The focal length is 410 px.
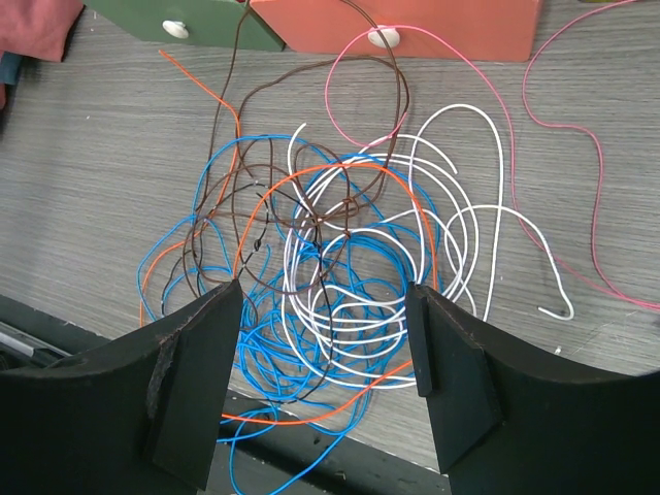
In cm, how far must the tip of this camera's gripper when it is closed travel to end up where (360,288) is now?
14.2

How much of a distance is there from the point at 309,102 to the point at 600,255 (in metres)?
0.232

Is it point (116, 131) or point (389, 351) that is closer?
point (389, 351)

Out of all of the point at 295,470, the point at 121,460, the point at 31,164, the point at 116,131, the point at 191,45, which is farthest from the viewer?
the point at 31,164

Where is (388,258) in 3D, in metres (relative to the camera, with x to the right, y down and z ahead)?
(0.039, 0.008, 0.278)

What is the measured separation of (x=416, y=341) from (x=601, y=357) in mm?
160

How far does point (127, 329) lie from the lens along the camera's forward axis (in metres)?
0.381

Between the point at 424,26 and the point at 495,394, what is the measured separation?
0.802 feet

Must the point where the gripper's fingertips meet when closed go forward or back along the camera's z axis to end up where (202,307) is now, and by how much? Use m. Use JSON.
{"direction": "back", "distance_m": 0.034}

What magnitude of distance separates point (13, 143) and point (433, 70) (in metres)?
0.495

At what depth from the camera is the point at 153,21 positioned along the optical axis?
352mm

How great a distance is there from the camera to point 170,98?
38.7 cm

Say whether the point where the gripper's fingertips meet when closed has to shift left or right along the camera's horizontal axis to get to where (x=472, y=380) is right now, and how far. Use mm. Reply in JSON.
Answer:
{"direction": "right", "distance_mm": 33}

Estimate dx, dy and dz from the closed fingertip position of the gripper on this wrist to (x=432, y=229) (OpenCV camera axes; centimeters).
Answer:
(7.2, -3.0, 12.6)

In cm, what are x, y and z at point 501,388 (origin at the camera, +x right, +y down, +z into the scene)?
(3.1, 2.6, 7.3)

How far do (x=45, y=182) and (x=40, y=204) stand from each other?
2.6 centimetres

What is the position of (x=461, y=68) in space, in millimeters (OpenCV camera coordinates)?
(91, -124, 280)

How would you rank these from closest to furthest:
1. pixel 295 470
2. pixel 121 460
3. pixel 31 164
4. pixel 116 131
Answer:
pixel 121 460 → pixel 295 470 → pixel 116 131 → pixel 31 164

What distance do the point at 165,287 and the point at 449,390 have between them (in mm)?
316

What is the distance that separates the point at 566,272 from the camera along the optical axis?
24.3 cm

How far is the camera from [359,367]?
283 millimetres

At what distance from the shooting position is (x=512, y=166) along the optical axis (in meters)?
0.260

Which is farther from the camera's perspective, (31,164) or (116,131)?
(31,164)

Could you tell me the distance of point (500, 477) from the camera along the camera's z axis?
7.6 cm

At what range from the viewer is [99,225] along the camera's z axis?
409 millimetres

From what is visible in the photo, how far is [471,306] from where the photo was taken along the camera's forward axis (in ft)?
0.858

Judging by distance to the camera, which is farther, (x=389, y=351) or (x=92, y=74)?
(x=92, y=74)
